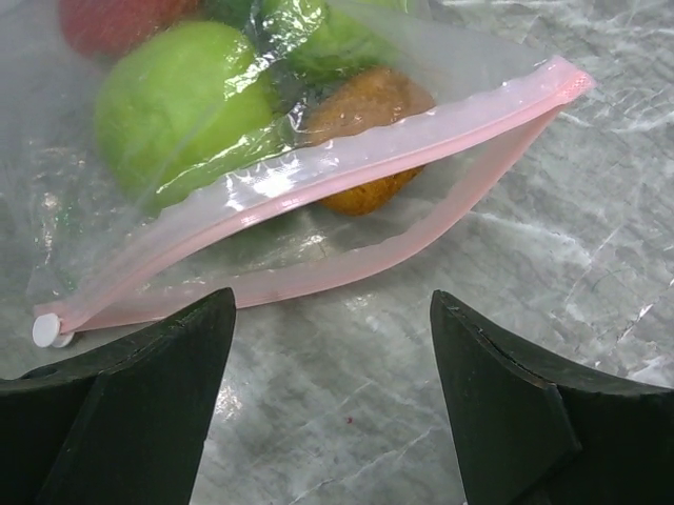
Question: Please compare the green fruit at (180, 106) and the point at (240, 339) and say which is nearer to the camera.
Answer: the green fruit at (180, 106)

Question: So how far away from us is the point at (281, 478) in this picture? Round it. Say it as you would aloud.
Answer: eighteen centimetres

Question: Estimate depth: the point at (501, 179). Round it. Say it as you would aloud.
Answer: twenty-two centimetres

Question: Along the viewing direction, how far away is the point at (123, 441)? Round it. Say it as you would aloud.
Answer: eight centimetres

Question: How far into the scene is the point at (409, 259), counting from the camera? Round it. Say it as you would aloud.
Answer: twenty centimetres

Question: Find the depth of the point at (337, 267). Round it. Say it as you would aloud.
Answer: twenty centimetres

